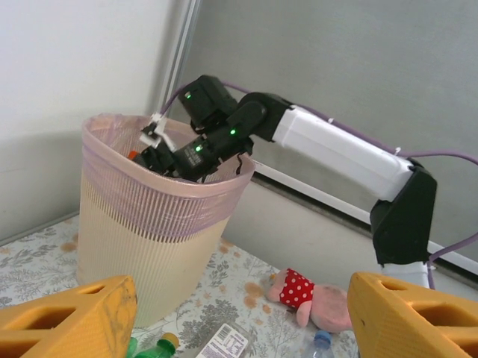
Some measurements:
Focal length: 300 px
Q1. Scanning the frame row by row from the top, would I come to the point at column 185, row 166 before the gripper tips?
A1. Yes.

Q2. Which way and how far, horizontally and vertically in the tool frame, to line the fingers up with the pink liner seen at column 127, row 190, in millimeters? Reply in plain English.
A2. The alignment correction needed for the pink liner seen at column 127, row 190 in the tool frame is 149mm to the left and 108mm down.

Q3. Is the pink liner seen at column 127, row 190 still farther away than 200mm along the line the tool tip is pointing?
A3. Yes.

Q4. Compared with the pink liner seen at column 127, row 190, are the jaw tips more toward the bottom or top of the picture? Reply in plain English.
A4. The jaw tips are closer to the bottom edge than the pink liner seen at column 127, row 190.

